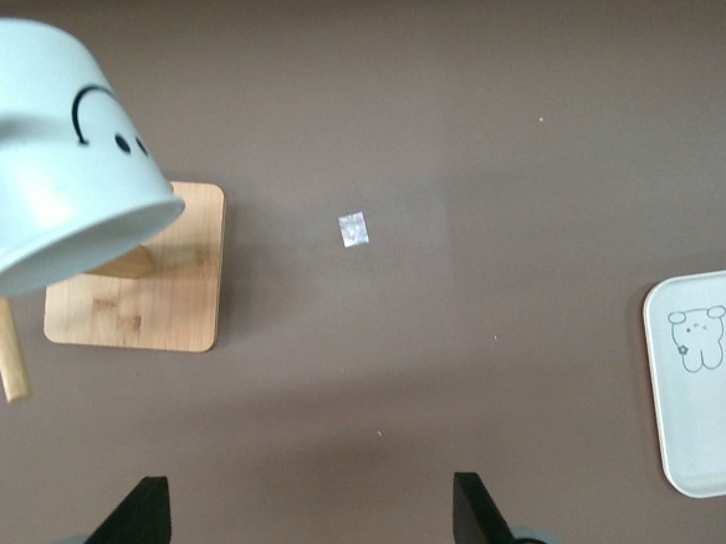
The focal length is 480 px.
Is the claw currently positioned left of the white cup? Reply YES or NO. NO
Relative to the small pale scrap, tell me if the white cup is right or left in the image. left
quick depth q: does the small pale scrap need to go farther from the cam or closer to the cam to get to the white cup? closer
